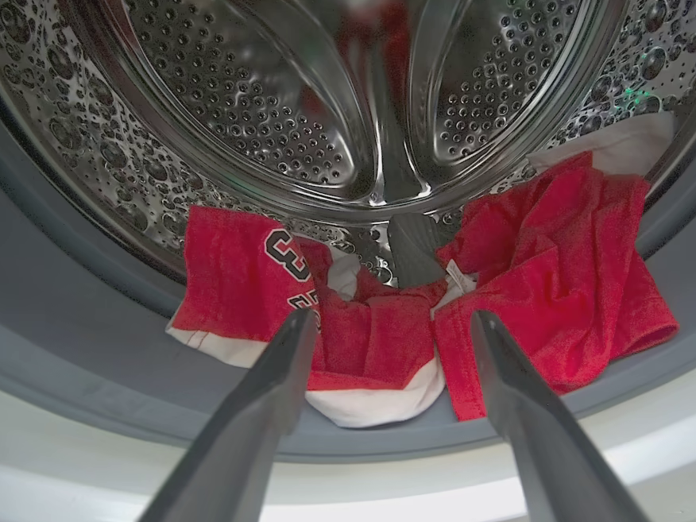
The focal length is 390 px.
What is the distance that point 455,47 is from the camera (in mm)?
380

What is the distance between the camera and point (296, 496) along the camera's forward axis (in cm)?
19.7

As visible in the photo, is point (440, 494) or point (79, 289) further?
point (440, 494)

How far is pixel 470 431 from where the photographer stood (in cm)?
18.2

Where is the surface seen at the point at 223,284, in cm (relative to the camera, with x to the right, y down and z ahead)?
(-5.6, 1.1, 18.6)

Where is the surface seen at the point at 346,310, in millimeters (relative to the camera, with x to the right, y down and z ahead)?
(0, 30, 233)

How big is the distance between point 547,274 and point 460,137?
0.299 metres

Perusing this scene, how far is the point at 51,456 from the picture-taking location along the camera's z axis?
158 millimetres

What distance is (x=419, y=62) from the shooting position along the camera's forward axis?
388 mm

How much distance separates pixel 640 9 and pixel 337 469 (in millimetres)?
421

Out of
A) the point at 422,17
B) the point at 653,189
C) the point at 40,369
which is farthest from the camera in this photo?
the point at 422,17

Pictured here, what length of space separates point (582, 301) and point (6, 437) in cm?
24.0

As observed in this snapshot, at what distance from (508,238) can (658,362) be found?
16.5cm

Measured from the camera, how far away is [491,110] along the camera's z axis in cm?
42.5

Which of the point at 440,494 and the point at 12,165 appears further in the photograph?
the point at 440,494

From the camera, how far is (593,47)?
0.359 meters

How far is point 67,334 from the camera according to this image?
134 millimetres

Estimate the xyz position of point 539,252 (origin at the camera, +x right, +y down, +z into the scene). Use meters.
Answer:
(0.104, -0.005, 0.199)

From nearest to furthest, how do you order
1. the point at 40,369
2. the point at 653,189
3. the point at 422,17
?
the point at 40,369 → the point at 653,189 → the point at 422,17

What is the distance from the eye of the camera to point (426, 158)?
17.99 inches

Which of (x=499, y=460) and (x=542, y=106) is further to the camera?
(x=542, y=106)

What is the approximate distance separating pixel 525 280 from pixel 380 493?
138 millimetres

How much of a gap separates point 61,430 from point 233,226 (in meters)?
0.103
